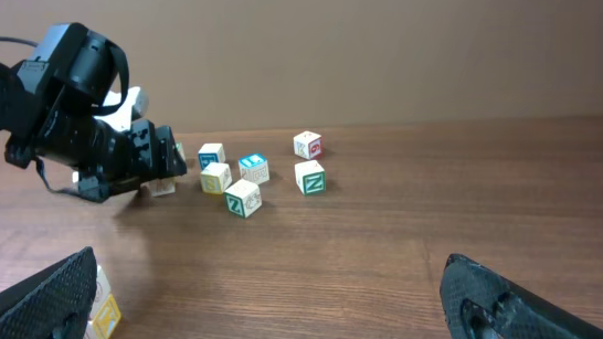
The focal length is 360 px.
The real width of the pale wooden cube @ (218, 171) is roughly 3.9 centimetres.
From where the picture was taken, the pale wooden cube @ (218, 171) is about 46.7 centimetres away.
